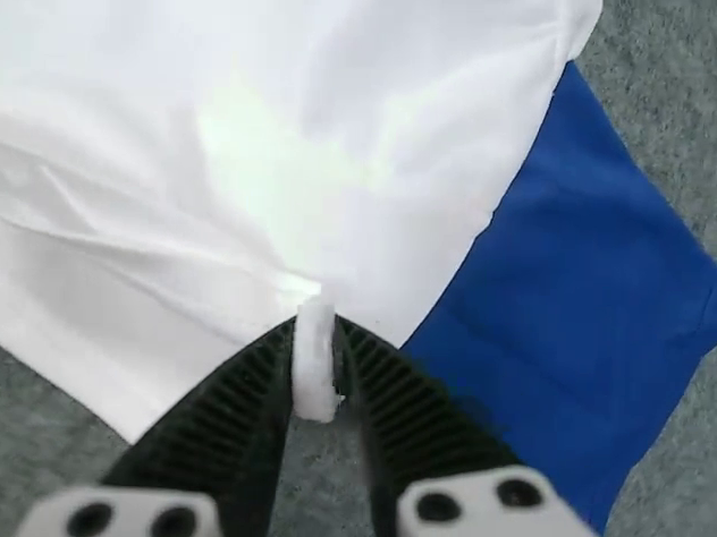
Tell me how far into the scene the point at x=225, y=153 sits, measured from the camera.
=> 16.2 centimeters
Give the 3D distance separating the point at x=399, y=453 and the blue shirt at x=567, y=325.
=> 14.9 centimeters
Distance, the white shirt at x=243, y=143 to the point at x=550, y=179?
=> 11.8 centimeters
